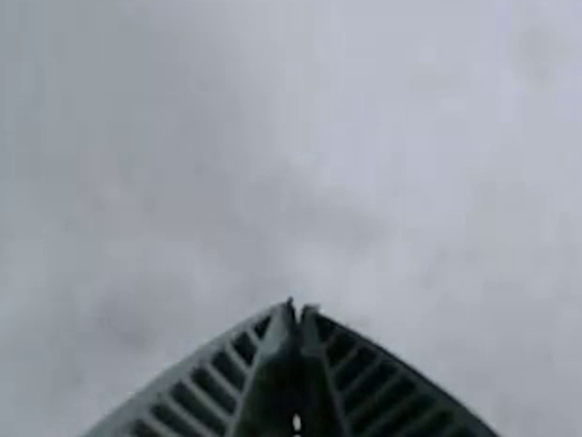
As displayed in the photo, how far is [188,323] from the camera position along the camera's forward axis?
139 millimetres

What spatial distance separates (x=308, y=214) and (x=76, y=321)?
40 millimetres

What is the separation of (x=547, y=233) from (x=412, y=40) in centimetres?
4.0

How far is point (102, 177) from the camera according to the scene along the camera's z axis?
0.444 feet

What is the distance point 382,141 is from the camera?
0.14 metres

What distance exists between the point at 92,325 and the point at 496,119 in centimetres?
7.4

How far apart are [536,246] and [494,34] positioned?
0.04m

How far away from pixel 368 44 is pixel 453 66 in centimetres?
1.5

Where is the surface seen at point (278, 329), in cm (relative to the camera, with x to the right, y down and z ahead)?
(-0.2, 1.5, 12.1)

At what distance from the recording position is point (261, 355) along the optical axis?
11.4cm

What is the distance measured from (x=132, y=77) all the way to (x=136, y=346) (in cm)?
4.3

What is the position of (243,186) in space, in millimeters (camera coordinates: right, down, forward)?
(-8, -5, 138)

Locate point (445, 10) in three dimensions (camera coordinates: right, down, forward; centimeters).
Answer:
(2.5, -3.4, 13.8)

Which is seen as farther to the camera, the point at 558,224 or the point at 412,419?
the point at 558,224

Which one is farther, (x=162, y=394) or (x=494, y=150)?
(x=494, y=150)

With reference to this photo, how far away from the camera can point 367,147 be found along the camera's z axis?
13.9cm

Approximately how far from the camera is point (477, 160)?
0.465 ft

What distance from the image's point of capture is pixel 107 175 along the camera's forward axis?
135 mm

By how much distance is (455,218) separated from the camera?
0.467ft

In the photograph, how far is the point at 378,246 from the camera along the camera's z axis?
141mm

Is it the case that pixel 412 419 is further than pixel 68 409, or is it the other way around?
pixel 68 409
